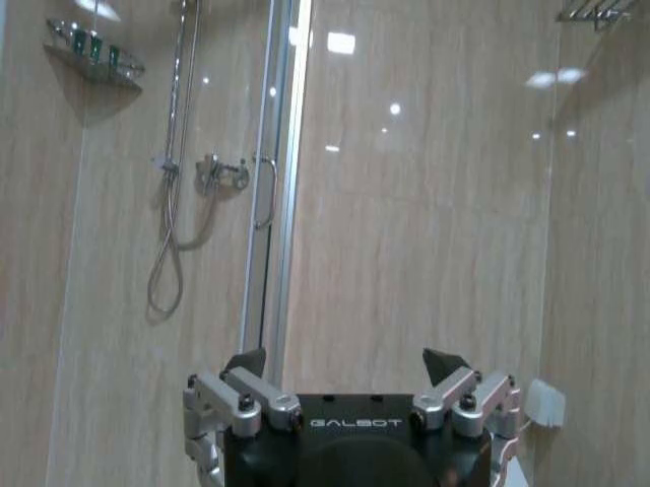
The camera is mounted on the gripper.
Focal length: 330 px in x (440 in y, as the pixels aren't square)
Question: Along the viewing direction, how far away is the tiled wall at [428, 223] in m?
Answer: 1.33

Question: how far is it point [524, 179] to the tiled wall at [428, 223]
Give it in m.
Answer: 0.41

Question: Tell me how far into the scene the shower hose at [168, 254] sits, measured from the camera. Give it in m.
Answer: 1.28

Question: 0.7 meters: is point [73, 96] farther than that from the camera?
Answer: yep

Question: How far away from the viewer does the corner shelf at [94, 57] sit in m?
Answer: 1.21

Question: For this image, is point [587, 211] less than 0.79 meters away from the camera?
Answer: nope

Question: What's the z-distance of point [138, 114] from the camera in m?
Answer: 1.32

